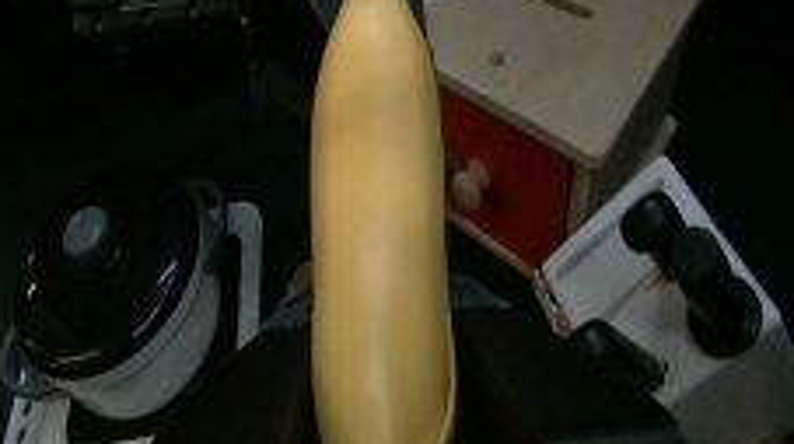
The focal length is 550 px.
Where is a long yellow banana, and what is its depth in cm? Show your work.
Location: (379, 246)
Opposite edges: (313, 269), (445, 269)
Size in the image = 445 - 313 = 132 px
Real size ≈ 2.4 cm
Depth = focal length · real size / size in the image = 550 · 2.4 / 132 = 10.0 cm
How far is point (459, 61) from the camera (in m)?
0.311
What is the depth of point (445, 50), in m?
0.318
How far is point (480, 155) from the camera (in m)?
0.320
